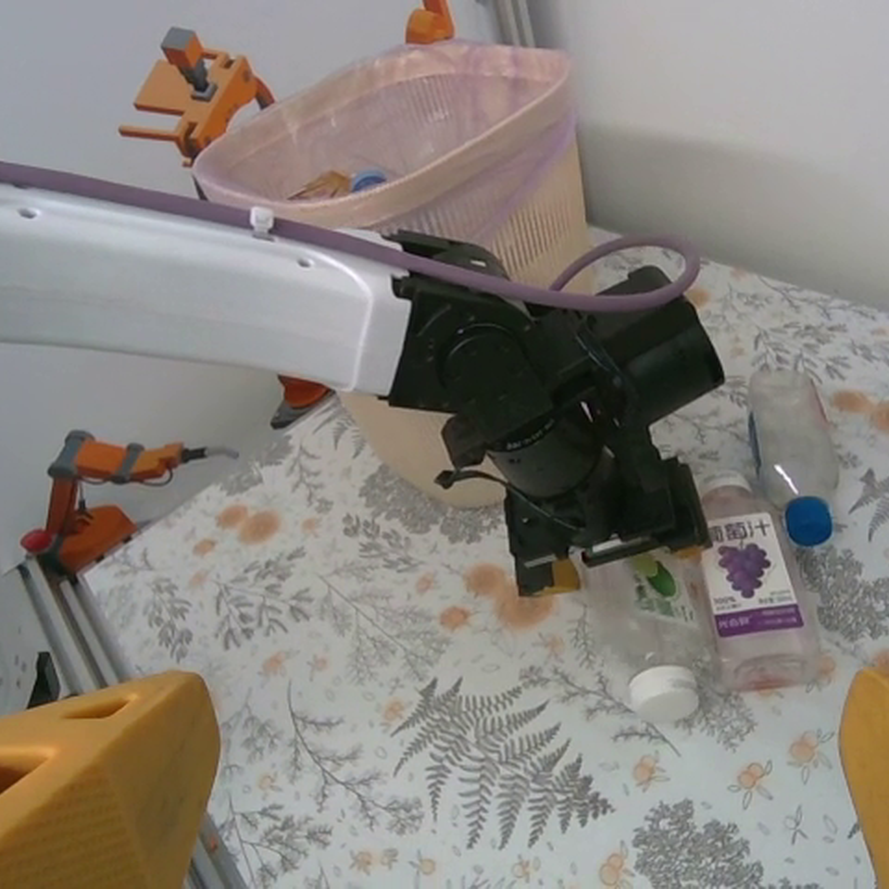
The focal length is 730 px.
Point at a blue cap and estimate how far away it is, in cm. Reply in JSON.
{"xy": [808, 513], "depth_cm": 50.6}
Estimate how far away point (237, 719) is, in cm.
53.9
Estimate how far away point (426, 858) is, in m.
0.437
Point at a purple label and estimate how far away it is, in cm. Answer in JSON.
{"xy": [784, 615], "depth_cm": 45.2}
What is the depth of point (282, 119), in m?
0.585
